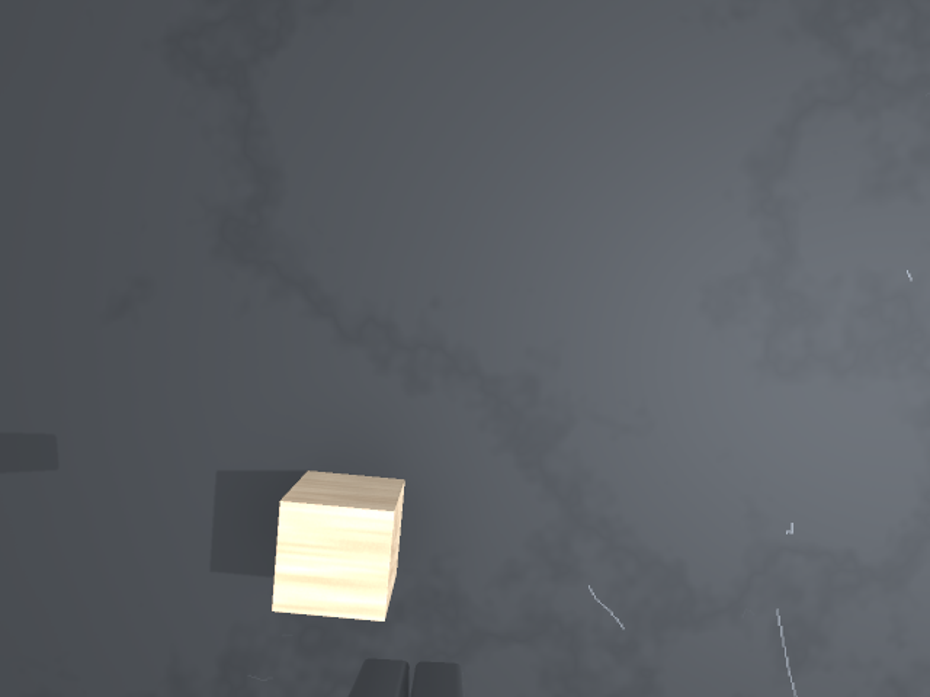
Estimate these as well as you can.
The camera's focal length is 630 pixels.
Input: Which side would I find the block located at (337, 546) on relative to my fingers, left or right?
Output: To center on the block located at (337, 546), the arm must translate left.
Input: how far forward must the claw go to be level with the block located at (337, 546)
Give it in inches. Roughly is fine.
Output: The forward distance from the fingertips along the gripper's axis to the block located at (337, 546) is 4 in.
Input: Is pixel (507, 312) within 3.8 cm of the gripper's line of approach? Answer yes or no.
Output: no
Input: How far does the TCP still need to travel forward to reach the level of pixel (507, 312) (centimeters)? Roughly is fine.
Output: The forward distance from the fingertips along the gripper's axis to pixel (507, 312) is 16 cm.
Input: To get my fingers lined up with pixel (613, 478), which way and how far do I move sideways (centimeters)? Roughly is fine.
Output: To be in line with pixel (613, 478), the fingertips should slide 6 cm to the right.
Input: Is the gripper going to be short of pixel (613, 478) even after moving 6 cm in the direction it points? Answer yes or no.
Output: yes
